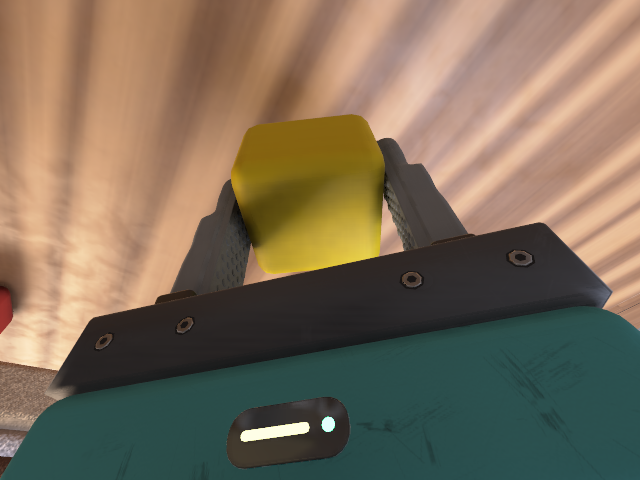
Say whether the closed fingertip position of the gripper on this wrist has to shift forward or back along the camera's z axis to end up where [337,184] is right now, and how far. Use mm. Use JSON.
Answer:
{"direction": "back", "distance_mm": 39}

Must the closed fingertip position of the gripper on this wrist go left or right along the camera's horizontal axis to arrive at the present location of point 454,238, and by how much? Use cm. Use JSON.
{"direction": "right", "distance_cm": 4.1}

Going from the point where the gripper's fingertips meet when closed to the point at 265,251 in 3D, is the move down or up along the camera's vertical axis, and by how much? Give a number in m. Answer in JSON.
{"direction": "down", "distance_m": 0.037}

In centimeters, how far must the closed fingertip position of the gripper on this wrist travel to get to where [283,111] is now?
6.8

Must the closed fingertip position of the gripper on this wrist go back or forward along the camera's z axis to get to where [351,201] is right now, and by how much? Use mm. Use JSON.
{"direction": "back", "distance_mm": 34}

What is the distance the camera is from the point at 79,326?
1.097 feet

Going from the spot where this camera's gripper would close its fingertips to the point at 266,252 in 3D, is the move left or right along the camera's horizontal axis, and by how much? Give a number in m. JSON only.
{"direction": "left", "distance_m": 0.019}

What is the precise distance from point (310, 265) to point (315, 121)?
6.5 centimetres

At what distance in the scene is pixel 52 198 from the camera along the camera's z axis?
0.738 ft

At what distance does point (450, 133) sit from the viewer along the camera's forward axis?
0.675 ft

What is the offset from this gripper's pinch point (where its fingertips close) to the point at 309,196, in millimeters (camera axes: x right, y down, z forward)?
(1, 15, -36)

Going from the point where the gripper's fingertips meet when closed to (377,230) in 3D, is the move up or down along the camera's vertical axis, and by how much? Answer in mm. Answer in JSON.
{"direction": "down", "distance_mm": 28}

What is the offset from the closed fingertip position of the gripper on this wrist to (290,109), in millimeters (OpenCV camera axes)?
(-14, -52, 41)

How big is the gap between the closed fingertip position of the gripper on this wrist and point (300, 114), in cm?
6.6

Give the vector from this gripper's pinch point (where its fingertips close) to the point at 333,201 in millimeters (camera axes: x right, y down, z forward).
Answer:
(10, 17, -34)

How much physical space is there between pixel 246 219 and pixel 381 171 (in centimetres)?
5.7

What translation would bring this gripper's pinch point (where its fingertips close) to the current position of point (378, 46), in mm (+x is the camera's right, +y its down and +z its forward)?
(38, -79, 20)

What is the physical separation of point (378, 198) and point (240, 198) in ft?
0.176

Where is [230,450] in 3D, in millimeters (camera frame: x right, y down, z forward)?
(-13, 31, 44)

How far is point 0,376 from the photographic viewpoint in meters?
1.228
